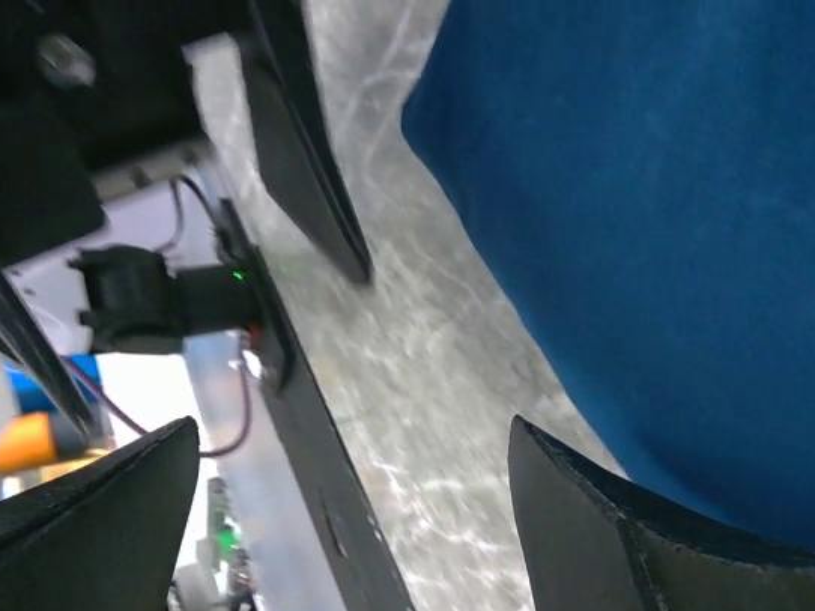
Which side would I find the blue cloth at (633, 157) on relative to my fingers, left or right?
A. left
B. right
B. right
How far in front of the tool tip does the blue cloth at (633, 157) sit along the approach axis, ignoring sideways offset?
A. 275 mm
B. 29 mm
C. 62 mm
D. 130 mm
C. 62 mm
